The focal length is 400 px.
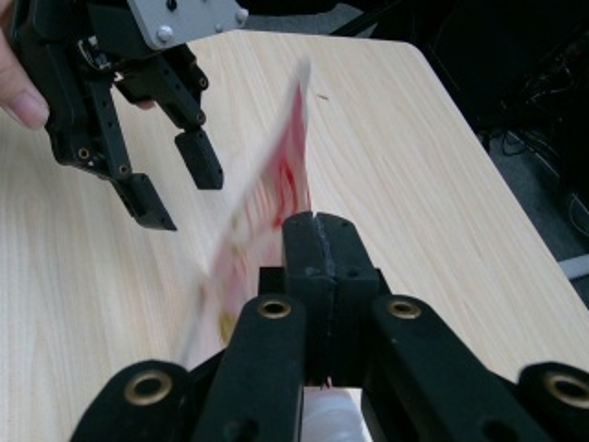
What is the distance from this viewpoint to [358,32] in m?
1.328

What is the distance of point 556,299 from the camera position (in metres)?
0.452

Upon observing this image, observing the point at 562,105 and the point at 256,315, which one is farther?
the point at 562,105

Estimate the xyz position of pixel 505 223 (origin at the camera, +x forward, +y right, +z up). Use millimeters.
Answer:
(482, 249, -3)

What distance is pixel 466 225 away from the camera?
456 mm

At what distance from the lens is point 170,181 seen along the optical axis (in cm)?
34.5

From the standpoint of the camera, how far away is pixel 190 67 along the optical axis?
235 mm

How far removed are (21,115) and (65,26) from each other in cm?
4.6

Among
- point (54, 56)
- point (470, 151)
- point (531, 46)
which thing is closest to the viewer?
point (54, 56)

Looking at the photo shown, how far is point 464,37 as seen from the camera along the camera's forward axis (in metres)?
1.328

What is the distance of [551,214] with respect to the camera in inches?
61.00

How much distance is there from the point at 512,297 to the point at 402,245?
13.6cm

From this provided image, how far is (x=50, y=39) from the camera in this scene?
0.552 feet

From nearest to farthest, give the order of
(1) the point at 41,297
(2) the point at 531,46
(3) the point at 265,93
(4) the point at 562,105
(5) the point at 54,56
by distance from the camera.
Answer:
(5) the point at 54,56, (1) the point at 41,297, (3) the point at 265,93, (2) the point at 531,46, (4) the point at 562,105

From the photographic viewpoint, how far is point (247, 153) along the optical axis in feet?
1.280

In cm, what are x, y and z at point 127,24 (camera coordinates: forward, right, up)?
(16.0, -6.8, 8.0)

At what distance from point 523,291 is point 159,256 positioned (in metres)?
0.378

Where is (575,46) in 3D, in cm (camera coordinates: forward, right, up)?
(147.5, 101.4, 63.0)

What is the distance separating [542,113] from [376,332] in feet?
6.530

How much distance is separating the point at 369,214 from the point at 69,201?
0.273 m

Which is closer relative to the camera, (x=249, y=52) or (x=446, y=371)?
(x=446, y=371)

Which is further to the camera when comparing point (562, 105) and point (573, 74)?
point (562, 105)

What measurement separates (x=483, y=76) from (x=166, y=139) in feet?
4.346
